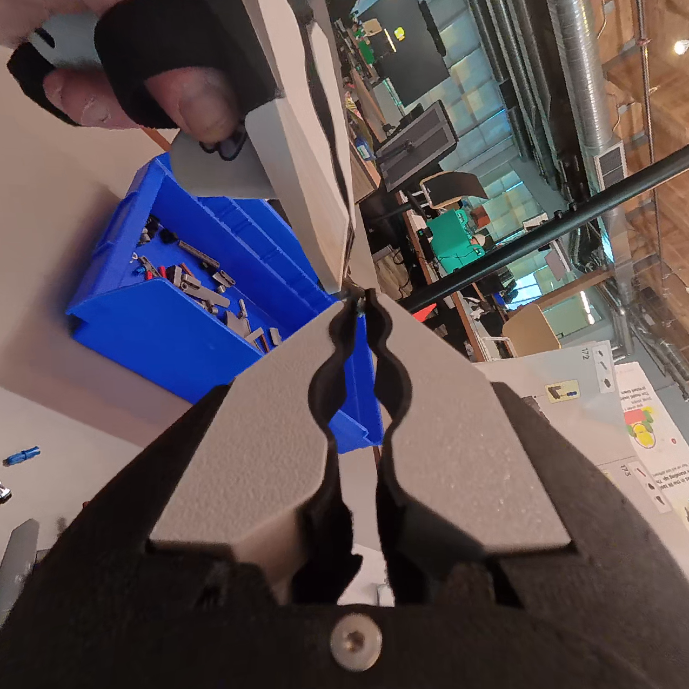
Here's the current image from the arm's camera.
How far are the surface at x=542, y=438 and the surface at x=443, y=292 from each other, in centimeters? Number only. 109
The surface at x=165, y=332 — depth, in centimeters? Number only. 31
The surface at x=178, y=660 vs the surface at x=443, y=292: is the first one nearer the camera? Yep.
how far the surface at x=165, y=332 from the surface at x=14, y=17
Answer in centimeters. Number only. 19
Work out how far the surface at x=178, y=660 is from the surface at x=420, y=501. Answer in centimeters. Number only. 4
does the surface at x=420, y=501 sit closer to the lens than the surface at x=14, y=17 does Yep.
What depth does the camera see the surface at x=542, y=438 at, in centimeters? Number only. 8
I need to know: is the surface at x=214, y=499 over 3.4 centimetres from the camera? Yep.
